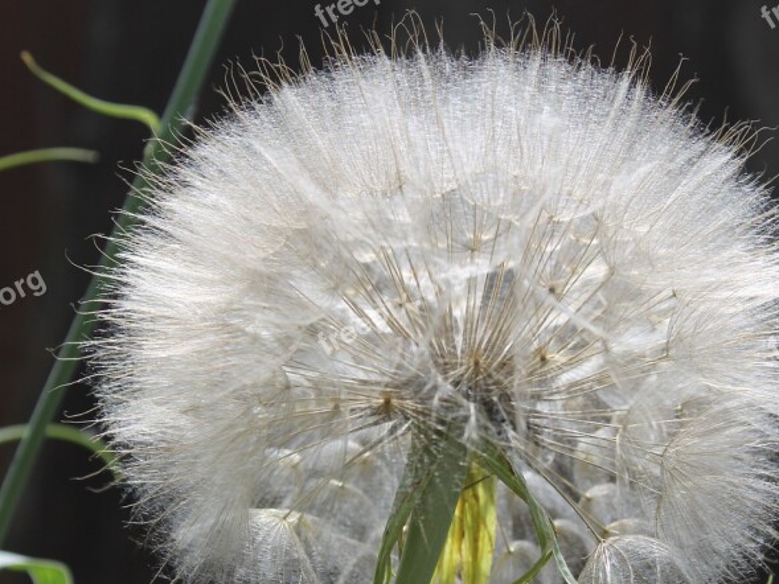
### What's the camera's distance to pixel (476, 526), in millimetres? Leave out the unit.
210

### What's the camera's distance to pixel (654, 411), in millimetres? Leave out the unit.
196

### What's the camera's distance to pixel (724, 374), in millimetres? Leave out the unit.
201

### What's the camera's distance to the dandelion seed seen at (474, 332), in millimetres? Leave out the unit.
198

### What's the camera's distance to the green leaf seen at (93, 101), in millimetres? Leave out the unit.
220

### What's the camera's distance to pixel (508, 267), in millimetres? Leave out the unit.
199

